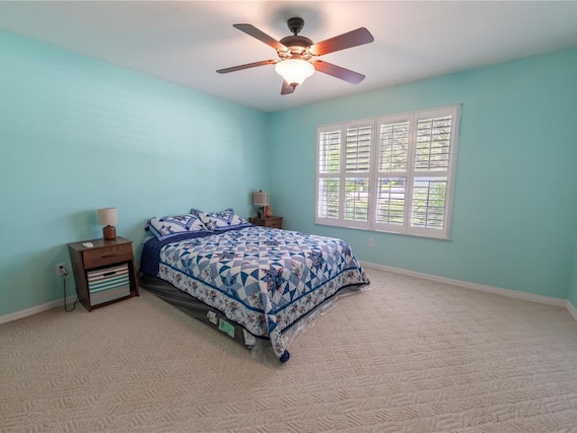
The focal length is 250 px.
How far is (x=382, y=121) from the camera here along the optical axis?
11.5 feet

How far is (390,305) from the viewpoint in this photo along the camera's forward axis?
2673mm

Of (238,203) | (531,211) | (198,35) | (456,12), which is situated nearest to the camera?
(456,12)

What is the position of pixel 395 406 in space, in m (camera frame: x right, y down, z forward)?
(0.63, 1.11, 1.48)

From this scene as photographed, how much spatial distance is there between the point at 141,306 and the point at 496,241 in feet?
13.1

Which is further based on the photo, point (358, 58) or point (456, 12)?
point (358, 58)

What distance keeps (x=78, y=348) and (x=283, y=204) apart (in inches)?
134

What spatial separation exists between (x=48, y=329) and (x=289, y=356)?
7.03ft

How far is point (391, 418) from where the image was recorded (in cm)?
140

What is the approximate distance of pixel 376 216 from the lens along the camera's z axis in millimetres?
3701

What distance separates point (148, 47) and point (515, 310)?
450 centimetres

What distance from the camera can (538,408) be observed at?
1451 millimetres

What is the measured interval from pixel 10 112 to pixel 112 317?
2.07 m

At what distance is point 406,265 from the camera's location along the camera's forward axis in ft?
11.6

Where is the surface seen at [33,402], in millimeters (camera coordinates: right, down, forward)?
(-1489, 1087, 1514)

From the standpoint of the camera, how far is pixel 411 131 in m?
3.31

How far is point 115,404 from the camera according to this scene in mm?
1500

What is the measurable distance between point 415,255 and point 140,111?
157 inches

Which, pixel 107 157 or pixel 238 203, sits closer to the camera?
pixel 107 157

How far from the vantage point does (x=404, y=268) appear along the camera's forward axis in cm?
354

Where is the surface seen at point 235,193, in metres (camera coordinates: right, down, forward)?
(-0.90, -0.40, 4.37)

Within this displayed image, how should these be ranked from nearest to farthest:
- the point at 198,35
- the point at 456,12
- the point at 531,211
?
the point at 456,12 < the point at 198,35 < the point at 531,211

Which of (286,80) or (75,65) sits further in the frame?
(75,65)
